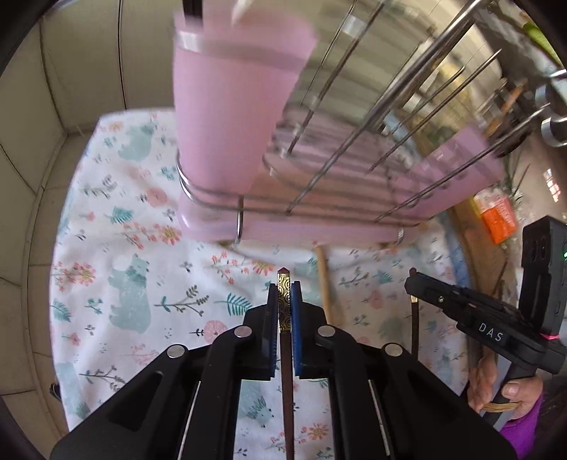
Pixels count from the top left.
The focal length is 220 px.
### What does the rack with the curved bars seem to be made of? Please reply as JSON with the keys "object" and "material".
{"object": "rack", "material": "metal"}

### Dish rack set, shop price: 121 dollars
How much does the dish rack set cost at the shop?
The dish rack set costs 121 dollars.

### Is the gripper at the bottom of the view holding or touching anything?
A dark stick with a gold-patterned end

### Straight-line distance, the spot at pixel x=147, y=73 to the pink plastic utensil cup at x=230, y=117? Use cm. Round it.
about 85 cm

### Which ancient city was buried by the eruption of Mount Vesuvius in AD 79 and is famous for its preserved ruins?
Pompeii was buried by the eruption of Mount Vesuvius.

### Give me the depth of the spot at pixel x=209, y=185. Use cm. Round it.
about 13 cm

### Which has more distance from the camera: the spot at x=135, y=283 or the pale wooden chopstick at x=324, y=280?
the pale wooden chopstick

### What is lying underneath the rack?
A white floral cloth

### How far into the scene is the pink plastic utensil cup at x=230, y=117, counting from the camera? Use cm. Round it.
about 8 cm

